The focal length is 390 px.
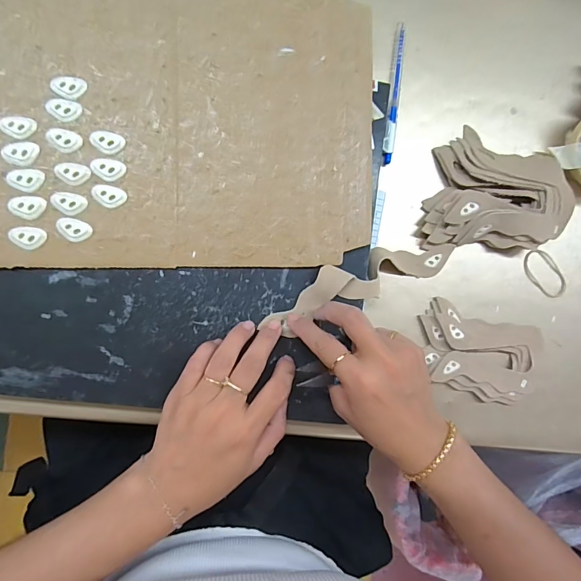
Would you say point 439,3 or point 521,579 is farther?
point 439,3

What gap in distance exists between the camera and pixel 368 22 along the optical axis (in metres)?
0.332

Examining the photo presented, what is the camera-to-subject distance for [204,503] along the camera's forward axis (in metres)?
0.286

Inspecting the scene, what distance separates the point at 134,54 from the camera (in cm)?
31.2

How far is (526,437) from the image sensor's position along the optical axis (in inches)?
15.43

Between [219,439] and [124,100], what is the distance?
0.269 m

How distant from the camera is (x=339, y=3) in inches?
13.04

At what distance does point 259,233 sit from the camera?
327 millimetres

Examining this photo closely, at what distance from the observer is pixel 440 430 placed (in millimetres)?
305

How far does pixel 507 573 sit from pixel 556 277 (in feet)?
0.884

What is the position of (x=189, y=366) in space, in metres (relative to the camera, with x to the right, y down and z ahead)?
(-0.076, 0.057, 0.299)

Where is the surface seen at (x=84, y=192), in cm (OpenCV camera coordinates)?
(-16.0, -7.6, 30.6)

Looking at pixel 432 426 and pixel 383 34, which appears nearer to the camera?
pixel 432 426

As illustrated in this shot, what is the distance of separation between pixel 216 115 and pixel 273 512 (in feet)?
1.150

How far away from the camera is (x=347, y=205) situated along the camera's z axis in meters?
0.335

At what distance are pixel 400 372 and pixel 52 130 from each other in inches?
12.64

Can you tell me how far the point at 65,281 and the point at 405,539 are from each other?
0.763m

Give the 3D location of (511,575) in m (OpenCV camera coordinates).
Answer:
(0.165, 0.212, 0.294)

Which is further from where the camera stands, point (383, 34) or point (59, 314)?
point (383, 34)

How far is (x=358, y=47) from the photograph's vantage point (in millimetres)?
331

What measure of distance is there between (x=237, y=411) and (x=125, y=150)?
0.720 ft
